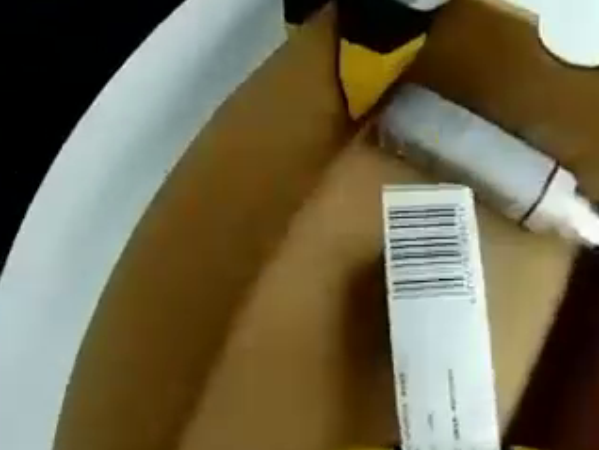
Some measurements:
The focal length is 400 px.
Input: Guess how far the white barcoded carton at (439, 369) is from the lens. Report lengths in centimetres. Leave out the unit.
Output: 9.8
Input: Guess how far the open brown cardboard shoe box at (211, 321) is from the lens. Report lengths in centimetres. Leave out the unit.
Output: 16.2
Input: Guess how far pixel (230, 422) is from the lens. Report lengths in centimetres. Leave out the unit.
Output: 16.5
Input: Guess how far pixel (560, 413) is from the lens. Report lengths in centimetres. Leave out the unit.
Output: 11.9
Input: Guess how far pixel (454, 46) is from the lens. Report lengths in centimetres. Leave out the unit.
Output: 13.7
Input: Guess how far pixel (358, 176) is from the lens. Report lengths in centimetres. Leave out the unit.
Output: 19.2
